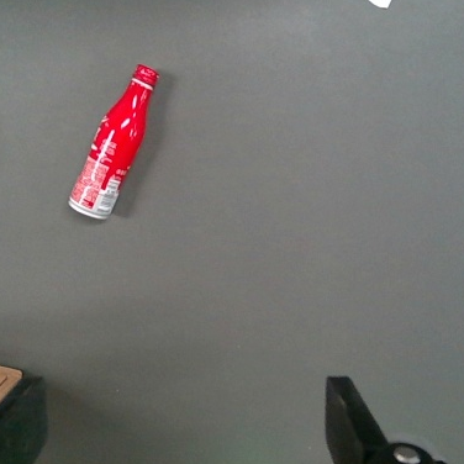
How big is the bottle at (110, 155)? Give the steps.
Physical span: about 18.6 cm
Edge pixels: (86, 214), (148, 67)
Span in pixels = sqrt((148 - 86)^2 + (214 - 67)^2) = 160 px
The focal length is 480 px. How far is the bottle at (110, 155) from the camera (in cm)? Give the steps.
Depth = focal length * physical span / span in pixels = 480 * 18.6 / 160 = 55.8 cm
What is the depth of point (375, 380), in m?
0.654
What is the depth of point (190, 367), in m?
0.653
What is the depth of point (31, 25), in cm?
57.7
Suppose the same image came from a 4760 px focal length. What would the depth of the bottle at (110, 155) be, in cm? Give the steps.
Depth = focal length * physical span / span in pixels = 4760 * 18.6 / 160 = 553.4 cm
